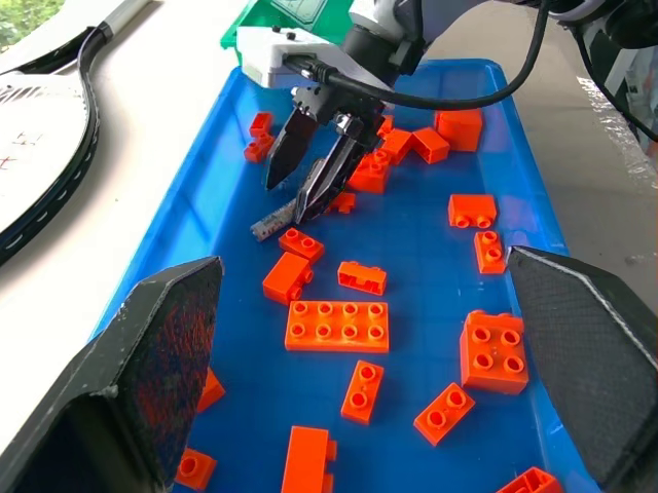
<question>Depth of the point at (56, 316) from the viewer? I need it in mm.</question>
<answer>263mm</answer>
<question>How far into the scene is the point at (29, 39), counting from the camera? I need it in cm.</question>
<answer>54.2cm</answer>
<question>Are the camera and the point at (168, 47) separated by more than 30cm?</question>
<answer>yes</answer>
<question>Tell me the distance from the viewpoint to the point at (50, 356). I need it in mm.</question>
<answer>244mm</answer>
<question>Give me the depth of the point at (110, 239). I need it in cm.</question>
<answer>30.4cm</answer>
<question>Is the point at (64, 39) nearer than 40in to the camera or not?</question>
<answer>yes</answer>
